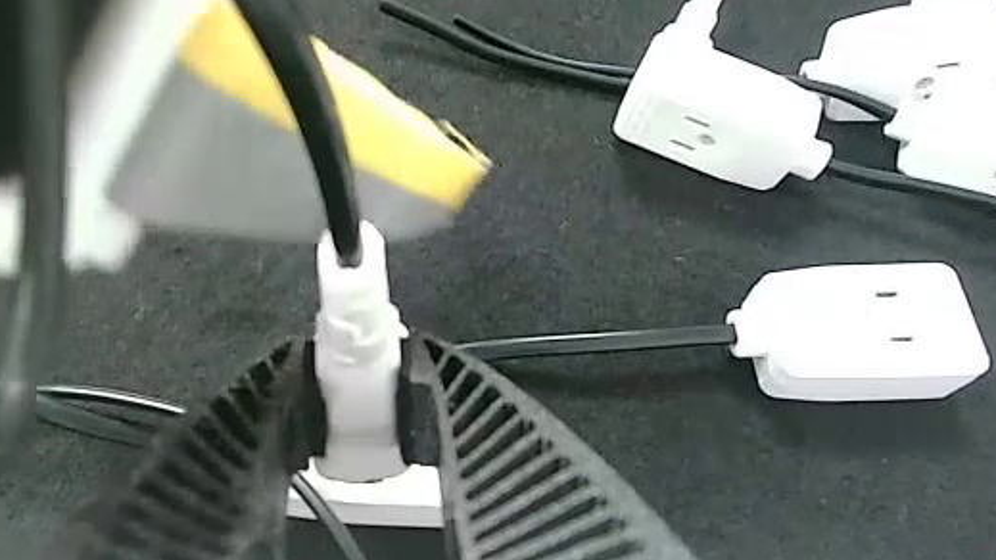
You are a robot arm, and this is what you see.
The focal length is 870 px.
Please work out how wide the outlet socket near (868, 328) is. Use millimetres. About 32 mm across.
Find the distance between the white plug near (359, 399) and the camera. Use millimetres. Close to 122 mm.
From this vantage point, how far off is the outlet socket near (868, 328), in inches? Depth: 8.0 in.
